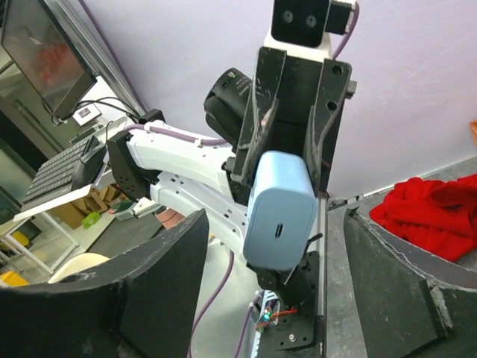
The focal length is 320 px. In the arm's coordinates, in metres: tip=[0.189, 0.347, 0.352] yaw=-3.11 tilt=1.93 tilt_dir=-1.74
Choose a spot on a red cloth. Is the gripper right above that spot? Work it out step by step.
Red cloth: at (451, 216)
Going straight down, the gripper lands at: (276, 216)
Gap right in the image ~ 0.144 m
Gap up in the image ~ 0.280 m
Image right, in the arm's axes = (cos(yaw), sin(yaw)) = (cos(-3.11), sin(-3.11)) = (-1.000, -0.032)
Image up, in the arm's axes = (-sin(yaw), cos(yaw)) = (0.032, -1.000)
Move = gap right * image right + gap up * image up = 0.144 * (-1.000, -0.032) + 0.280 * (0.032, -1.000) = (-0.135, -0.285) m
Target = tip + move = (0.189, 0.347) + (-0.135, -0.285) = (0.054, 0.062) m
Length of the move = sqrt((-0.135)**2 + (-0.285)**2) = 0.315 m
Lined up (within 0.02 m)? 0.315 >= 0.02, so no
